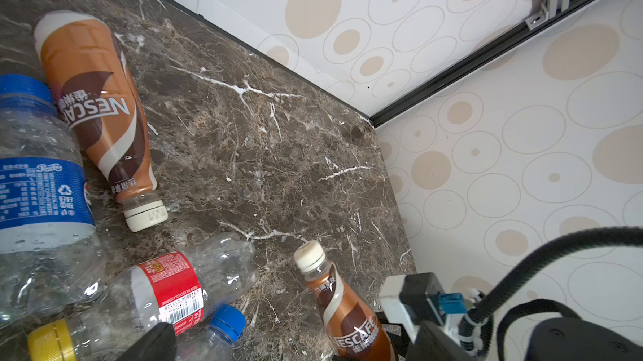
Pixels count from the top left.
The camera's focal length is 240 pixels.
<question>To make 'the brown-wrapped bottle located at x=355, y=331 is ___ the camera than the blue-labelled bottle located at x=38, y=259' true, which would you put in the blank, closer to or farther from?</question>
<answer>farther from</answer>
<question>After mirroring the image left-to-right, would the blue-labelled bottle located at x=38, y=259 sit to the right or left of the red label located at x=170, y=273?</question>
<answer>right</answer>
<question>Viewing this photo upside down, on which side of the brown-wrapped bottle located at x=355, y=331 does the blue label located at x=21, y=191 appear: left or right?</question>
<answer>right</answer>
<question>Sweeping across the image from its right edge, which of the blue-labelled bottle located at x=38, y=259 or the red label located at x=170, y=273 would the gripper draw level with first?</question>
<answer>the red label</answer>
<question>Someone sees this photo directly on a screen. Which half, right or left, should they look at to find the blue label located at x=21, y=191?</question>
<answer>left</answer>
